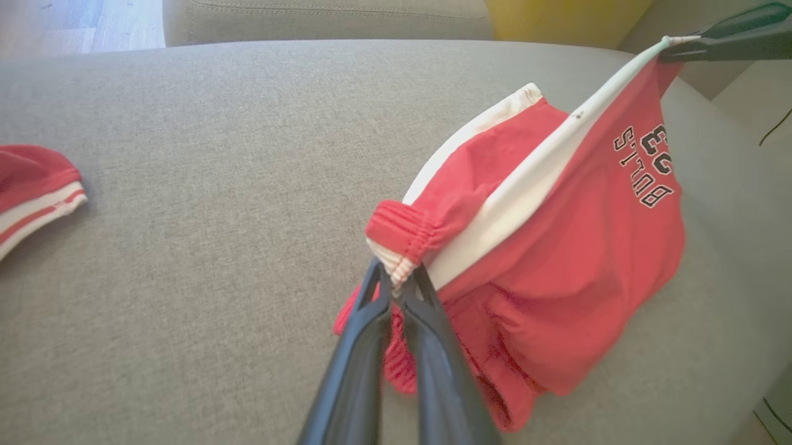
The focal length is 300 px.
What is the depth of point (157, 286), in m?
0.152
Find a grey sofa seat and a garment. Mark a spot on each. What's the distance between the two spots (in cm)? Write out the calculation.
Grey sofa seat: at (199, 20), depth ≈ 39.9 cm
Garment: at (537, 217), depth ≈ 13.5 cm
Gap in the image plane ≈ 44.0 cm
Depth gap = 39.9 - 13.5 = 26.4 cm
Total distance = sqrt(gap in the image plane^2 + depth gap^2) = sqrt(44.0^2 + 26.4^2) = 51.3 cm
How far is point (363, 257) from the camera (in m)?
0.183
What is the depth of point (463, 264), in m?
0.112
